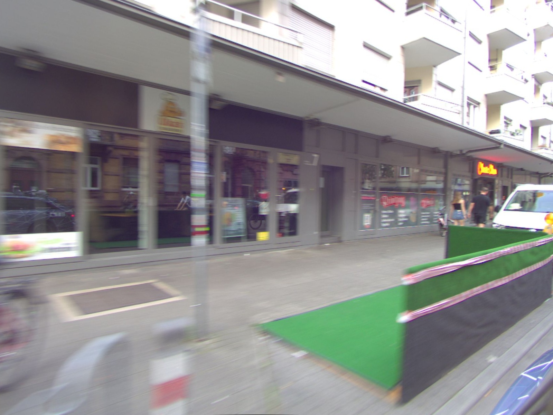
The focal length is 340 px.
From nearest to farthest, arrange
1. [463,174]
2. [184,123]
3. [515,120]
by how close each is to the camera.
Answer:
[184,123], [463,174], [515,120]

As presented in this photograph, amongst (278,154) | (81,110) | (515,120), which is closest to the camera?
(81,110)

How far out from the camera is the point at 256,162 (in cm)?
1110

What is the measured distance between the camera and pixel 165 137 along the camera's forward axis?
21.8 ft

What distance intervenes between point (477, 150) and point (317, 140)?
399 inches

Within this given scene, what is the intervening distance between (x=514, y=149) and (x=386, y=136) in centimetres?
822

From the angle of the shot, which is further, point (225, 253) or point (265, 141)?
point (265, 141)

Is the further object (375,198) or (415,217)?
(415,217)

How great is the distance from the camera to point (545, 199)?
966 centimetres

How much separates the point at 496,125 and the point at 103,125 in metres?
19.6

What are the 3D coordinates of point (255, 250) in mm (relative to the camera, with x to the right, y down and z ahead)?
(-506, 993, 8173)

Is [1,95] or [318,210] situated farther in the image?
[318,210]

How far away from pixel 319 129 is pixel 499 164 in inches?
578

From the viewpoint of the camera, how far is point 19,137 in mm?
5045

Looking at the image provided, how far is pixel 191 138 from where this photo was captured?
7012 mm

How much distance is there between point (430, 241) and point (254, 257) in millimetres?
6697

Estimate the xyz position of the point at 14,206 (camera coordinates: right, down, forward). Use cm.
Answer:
(-413, -1, 518)

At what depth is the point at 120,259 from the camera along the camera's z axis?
19.9 ft

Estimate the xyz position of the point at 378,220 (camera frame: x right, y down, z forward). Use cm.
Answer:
(343, 43, 1177)

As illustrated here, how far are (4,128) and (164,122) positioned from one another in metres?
2.54

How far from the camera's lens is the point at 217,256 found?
7511 millimetres

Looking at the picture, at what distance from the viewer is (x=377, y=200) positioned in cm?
1165

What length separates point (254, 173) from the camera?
441 inches
